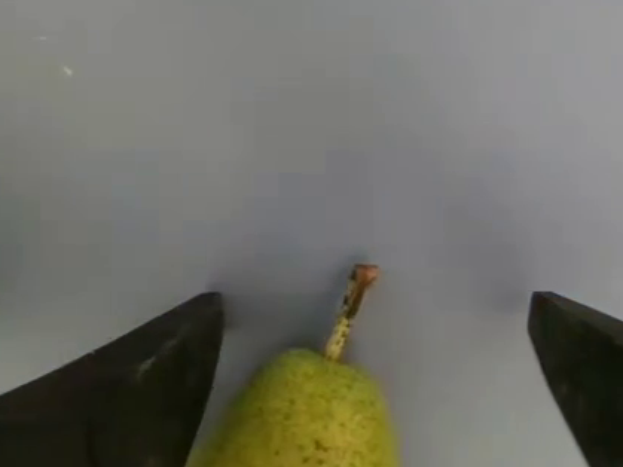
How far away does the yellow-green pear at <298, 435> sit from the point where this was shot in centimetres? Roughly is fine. 10
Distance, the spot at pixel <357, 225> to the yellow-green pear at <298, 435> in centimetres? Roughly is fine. 4
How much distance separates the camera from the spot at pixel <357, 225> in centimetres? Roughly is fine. 10
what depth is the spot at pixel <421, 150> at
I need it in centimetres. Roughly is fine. 10
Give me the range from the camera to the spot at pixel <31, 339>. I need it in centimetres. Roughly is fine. 11
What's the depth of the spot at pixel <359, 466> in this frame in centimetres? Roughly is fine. 10
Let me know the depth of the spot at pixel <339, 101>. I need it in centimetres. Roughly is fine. 9
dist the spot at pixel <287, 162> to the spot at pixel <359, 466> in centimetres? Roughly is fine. 6
